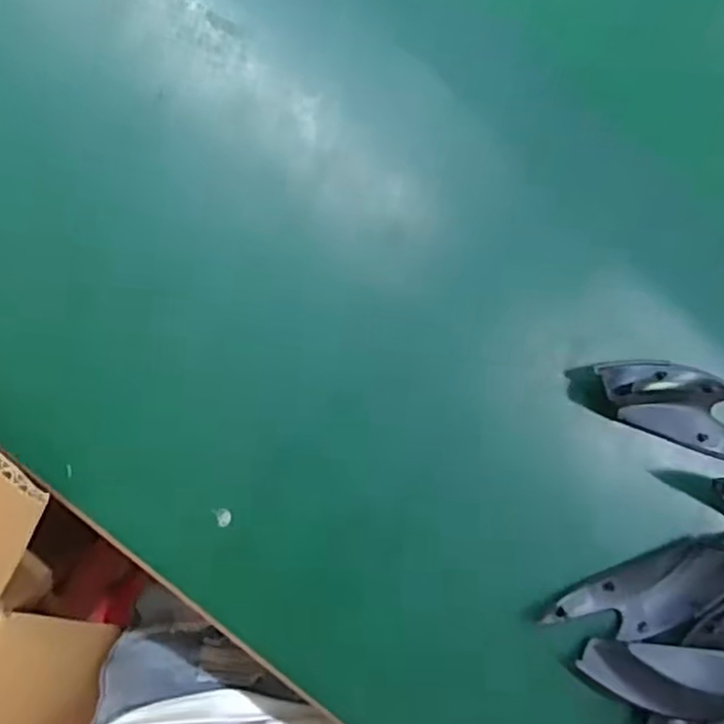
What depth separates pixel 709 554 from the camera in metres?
0.314

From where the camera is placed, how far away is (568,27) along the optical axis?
0.993 meters

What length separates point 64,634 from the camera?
1.429ft

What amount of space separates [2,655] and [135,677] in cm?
8.6

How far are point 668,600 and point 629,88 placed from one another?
840 mm

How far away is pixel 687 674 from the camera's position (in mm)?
302

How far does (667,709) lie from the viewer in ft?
1.006

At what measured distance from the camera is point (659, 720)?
0.305m

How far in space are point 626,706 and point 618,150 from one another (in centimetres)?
86.8

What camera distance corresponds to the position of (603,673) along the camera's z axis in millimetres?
304

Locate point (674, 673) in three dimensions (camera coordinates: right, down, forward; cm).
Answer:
(13.9, 13.9, 30.1)

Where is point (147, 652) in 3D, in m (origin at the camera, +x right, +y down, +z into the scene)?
(-0.138, 0.188, 0.444)

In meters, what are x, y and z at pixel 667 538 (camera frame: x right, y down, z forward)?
(0.144, 0.084, 0.323)

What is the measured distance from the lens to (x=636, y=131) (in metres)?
0.983

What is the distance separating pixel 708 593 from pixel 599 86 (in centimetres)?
85.1

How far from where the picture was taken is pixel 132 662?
45.0 cm
